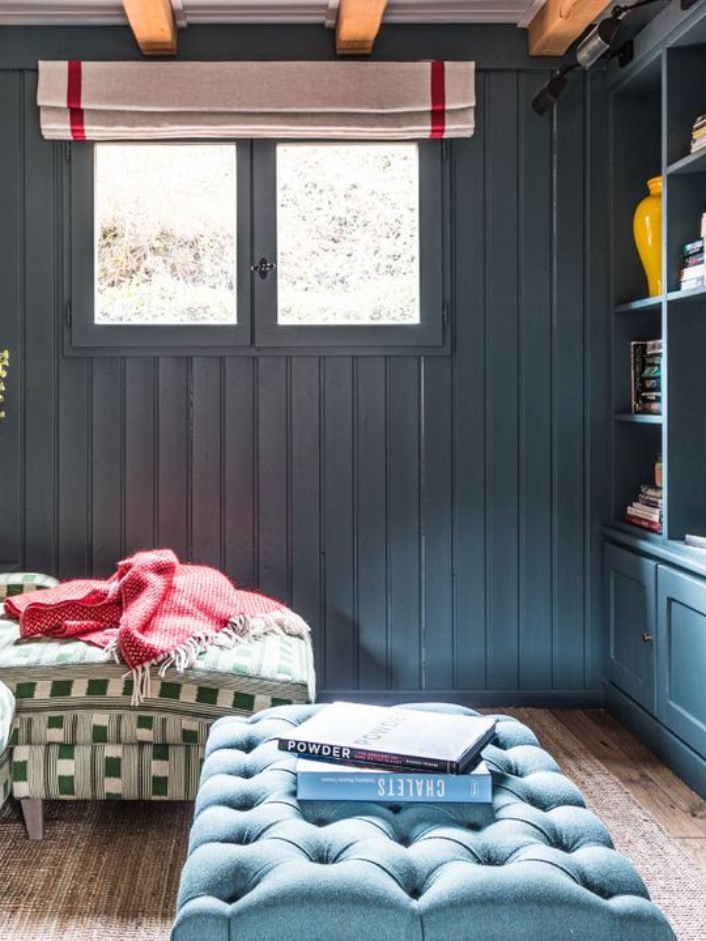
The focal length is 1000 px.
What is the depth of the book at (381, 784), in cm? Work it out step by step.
Opposite edges: (296, 780), (492, 784)
Actual size ≈ 32.7 cm
Size in the image = √((492 − 296)² + (784 − 780)²) = 196 px
Distance from the camera = focal length × actual size / size in the image = 1000 × 32.7 / 196 = 166.8 cm
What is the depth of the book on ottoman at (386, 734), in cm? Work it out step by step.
Opposite edges: (279, 737), (480, 758)
Actual size ≈ 35.4 cm
Size in the image = √((480 − 279)² + (758 − 737)²) = 202 px
Distance from the camera = focal length × actual size / size in the image = 1000 × 35.4 / 202 = 175.2 cm
